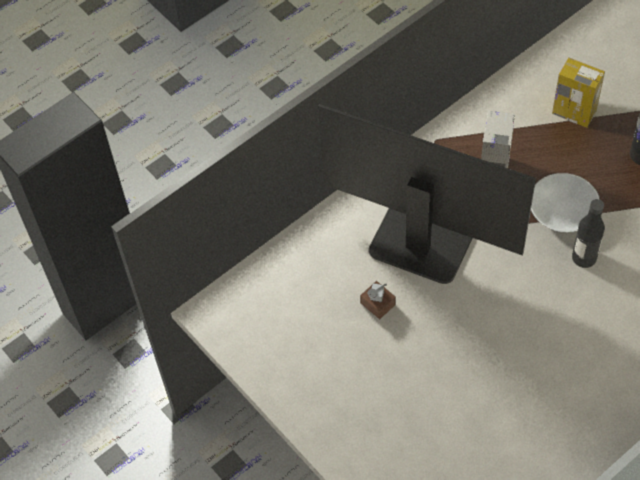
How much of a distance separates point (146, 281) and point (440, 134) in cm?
82.8

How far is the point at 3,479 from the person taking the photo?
153.68 inches

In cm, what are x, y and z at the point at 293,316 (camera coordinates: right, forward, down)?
(-6.2, 319.0, 18.0)

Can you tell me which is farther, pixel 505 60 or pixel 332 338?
pixel 505 60

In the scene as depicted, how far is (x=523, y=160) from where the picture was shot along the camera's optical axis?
339.2 cm

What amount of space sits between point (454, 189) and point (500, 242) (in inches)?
7.53

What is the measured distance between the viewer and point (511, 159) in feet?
11.140

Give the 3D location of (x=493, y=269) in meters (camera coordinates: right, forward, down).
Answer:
(0.413, 3.234, 0.070)

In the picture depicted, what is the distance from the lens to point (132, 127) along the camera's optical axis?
4540 millimetres

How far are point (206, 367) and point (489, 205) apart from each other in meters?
1.221

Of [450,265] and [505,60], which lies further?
[505,60]

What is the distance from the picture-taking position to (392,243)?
327.1cm

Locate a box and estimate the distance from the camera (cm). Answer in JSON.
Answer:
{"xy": [578, 92], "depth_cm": 334.2}

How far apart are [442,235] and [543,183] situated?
0.284 metres

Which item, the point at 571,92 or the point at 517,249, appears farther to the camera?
the point at 571,92

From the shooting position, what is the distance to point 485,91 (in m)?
3.510

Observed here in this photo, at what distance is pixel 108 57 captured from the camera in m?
4.702

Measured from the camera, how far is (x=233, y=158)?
10.625ft

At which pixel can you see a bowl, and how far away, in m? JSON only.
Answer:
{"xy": [562, 201], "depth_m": 3.320}
